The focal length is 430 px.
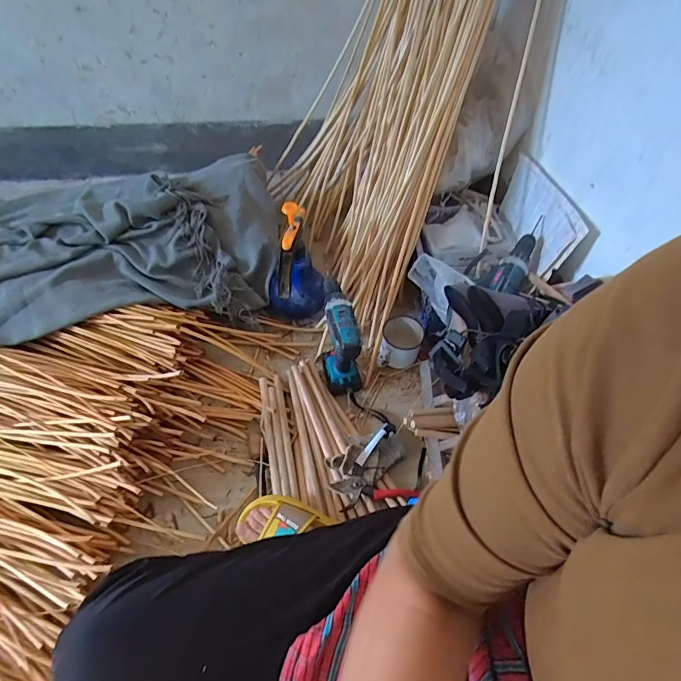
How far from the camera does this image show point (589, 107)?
0.819 meters

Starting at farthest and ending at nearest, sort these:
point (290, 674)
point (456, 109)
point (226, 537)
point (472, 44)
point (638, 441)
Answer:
1. point (456, 109)
2. point (472, 44)
3. point (226, 537)
4. point (290, 674)
5. point (638, 441)

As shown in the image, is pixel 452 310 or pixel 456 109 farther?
pixel 456 109

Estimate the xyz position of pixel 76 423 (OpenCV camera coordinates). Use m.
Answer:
(-0.464, 0.146, 0.760)

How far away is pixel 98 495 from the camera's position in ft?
2.421

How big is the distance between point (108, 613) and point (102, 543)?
457 mm

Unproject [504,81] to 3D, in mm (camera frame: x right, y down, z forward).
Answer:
(370, -586, 980)

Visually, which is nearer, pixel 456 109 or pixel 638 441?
pixel 638 441

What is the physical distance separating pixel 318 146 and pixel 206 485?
0.919 m

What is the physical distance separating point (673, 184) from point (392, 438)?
24.75 inches

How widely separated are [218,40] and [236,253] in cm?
53.2

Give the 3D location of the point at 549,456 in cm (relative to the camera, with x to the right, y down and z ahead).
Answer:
(9.6, 5.3, 20.0)

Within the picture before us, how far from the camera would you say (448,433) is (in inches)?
33.98

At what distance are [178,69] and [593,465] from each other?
50.42 inches

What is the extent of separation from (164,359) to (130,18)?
786 millimetres

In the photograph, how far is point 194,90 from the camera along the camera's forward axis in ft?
3.746

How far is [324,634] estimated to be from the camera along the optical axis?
34.9 centimetres

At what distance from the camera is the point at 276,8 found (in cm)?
101.6

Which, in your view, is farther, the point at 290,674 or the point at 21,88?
the point at 21,88

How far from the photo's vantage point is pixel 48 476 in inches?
29.25

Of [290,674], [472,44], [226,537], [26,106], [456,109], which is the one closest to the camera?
[290,674]

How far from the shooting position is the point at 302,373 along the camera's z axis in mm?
937

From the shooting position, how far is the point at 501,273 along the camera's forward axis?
0.888 metres
